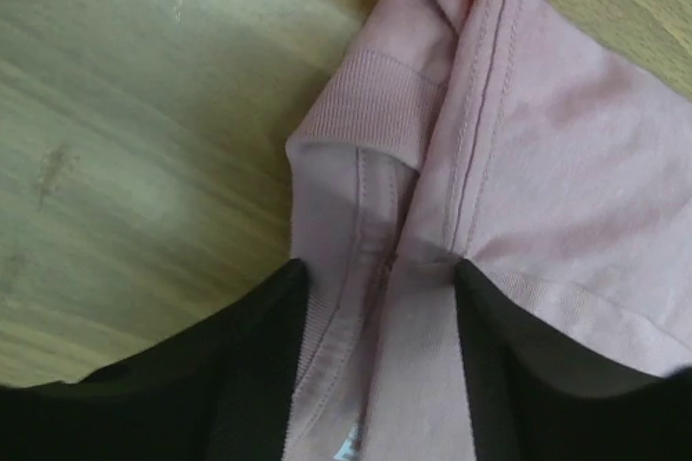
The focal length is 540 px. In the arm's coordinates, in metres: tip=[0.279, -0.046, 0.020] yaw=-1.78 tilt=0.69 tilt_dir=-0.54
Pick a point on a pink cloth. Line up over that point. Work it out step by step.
Pink cloth: pixel (478, 133)
Where the gripper would land: (377, 273)
Gap right in the picture ≈ 0.026 m
Gap up in the picture ≈ 0.038 m
Picture right, in the arm's axes = (cos(yaw), sin(yaw)) = (cos(-1.78), sin(-1.78)) = (-0.208, -0.978)
Picture up, in the arm's axes = (-sin(yaw), cos(yaw)) = (0.978, -0.208)
Move = gap right × picture right + gap up × picture up = 0.026 × (-0.208, -0.978) + 0.038 × (0.978, -0.208) = (0.032, -0.033) m
New position = tip + move = (0.279, -0.046) + (0.032, -0.033) = (0.311, -0.079) m
Distance to move = √(0.032² + (-0.033)²) = 0.046 m
Lined up already (within 0.02 m)? 0.046 ≥ 0.02, so no
